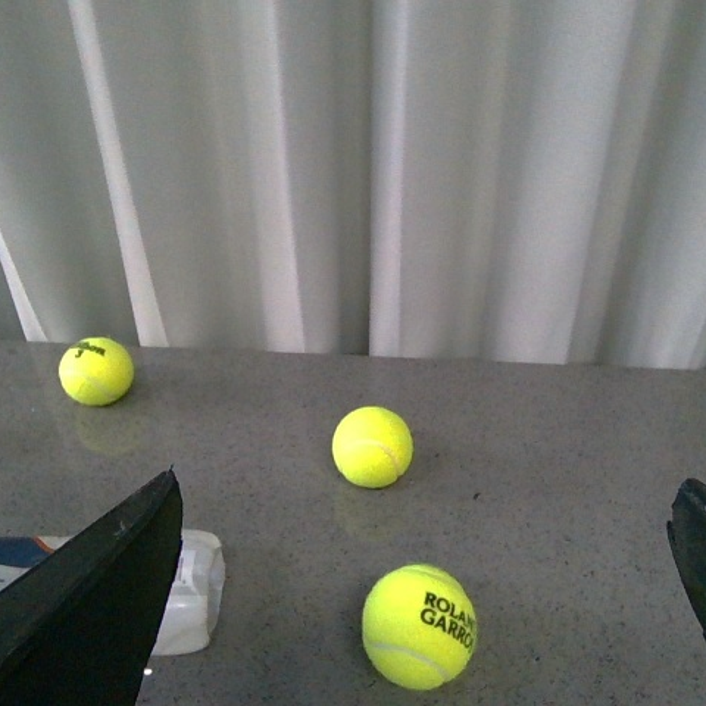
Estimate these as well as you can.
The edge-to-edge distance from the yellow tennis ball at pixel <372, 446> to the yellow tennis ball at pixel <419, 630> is 129 mm.
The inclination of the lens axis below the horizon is 29 degrees.
